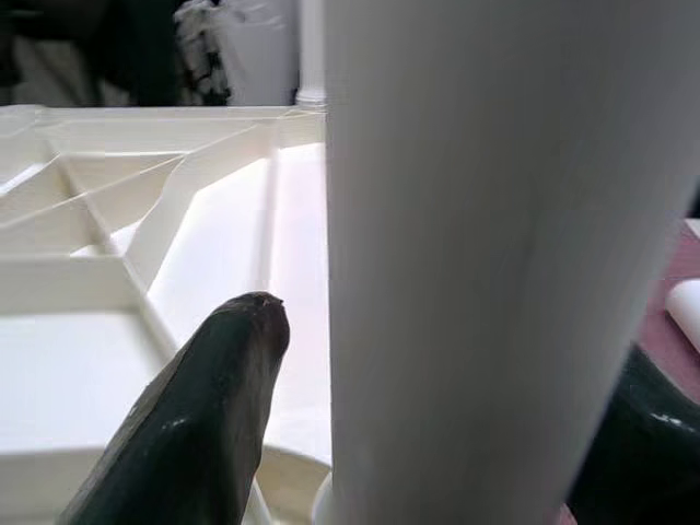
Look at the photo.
How distant is pixel [256, 439] from pixel [564, 474]?
[A] 1.9 inches
[B] 0.9 inches
[C] 1.3 inches

A

Checking: how far is pixel [159, 404] from pixel [444, 119]?
[A] 4.2 inches
[B] 2.1 inches

B

Now find how far pixel [587, 505] is from pixel [473, 44].
[A] 1.5 inches
[B] 2.6 inches

B

So which is further, pixel [473, 44] or pixel [564, 474]?
[A] pixel [473, 44]
[B] pixel [564, 474]

B

